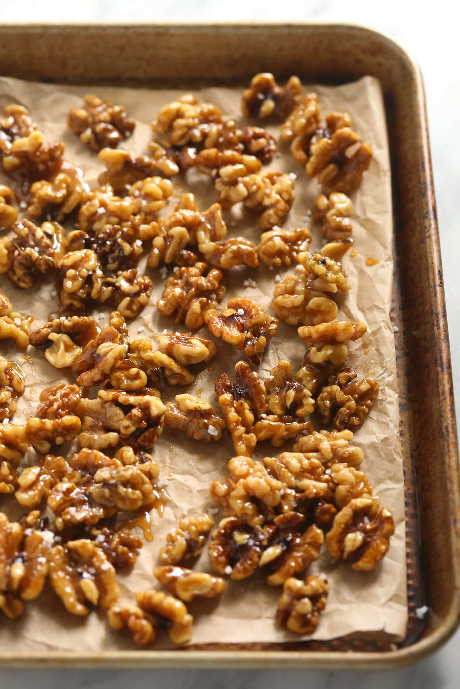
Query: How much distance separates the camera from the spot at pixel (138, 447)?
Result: Roughly 0.398 meters.
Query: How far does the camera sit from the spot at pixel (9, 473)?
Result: I'd estimate 0.388 meters.
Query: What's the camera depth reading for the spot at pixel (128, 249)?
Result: Estimated at 0.432 meters.
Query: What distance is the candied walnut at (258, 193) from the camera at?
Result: About 0.443 meters from the camera.
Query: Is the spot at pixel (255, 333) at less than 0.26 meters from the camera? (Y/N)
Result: N
